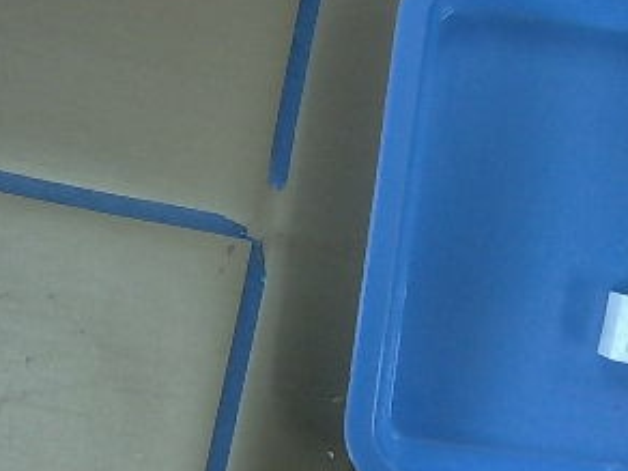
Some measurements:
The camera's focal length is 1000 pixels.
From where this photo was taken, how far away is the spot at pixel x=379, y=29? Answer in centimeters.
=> 49.2 cm
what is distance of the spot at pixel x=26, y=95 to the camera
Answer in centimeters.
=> 48.6 cm
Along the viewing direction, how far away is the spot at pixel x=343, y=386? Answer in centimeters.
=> 49.9 cm
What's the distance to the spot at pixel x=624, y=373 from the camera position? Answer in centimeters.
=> 50.5 cm
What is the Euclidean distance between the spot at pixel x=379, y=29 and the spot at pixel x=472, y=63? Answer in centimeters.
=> 4.9 cm
